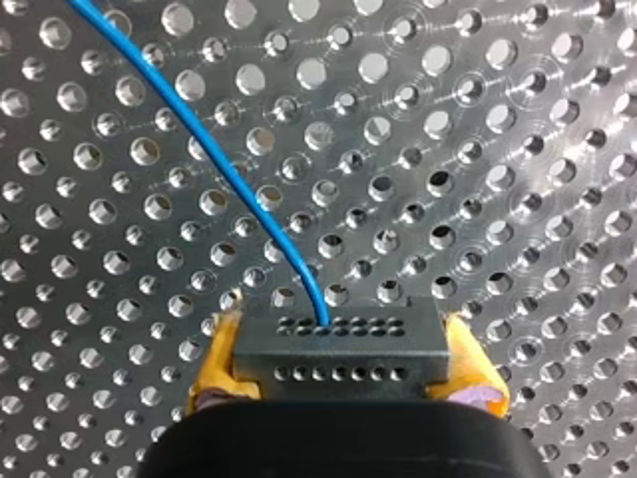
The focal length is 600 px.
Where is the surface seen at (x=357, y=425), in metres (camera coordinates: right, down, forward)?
(0.006, 0.026, 0.084)

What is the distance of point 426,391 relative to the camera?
0.403 feet

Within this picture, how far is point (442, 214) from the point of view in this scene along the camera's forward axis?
0.211 metres

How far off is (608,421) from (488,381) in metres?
0.153

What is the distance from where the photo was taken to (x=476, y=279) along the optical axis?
22.0 cm

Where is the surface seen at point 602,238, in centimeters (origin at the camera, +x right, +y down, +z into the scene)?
(10.0, 0.0, 21.1)

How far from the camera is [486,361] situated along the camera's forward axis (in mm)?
128

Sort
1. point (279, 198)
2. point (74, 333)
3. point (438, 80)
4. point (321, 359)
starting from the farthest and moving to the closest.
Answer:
1. point (74, 333)
2. point (279, 198)
3. point (438, 80)
4. point (321, 359)

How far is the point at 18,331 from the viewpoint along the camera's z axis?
0.238 metres

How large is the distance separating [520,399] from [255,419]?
0.598 ft

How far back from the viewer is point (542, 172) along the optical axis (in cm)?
20.4

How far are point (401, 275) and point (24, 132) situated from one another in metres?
0.140

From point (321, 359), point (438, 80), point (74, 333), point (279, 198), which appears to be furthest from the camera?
point (74, 333)

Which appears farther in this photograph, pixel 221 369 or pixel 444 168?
pixel 444 168

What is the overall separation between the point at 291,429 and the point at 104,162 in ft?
0.506

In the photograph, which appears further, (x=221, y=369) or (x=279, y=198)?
(x=279, y=198)

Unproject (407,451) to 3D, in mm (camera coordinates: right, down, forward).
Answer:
(12, 28, 80)

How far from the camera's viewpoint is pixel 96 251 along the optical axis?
22.4cm

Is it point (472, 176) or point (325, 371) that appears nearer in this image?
point (325, 371)

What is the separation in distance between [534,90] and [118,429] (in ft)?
0.688

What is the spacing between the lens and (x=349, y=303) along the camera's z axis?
0.226 m

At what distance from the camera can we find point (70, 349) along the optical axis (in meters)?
0.240

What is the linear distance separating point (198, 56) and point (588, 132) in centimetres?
13.0
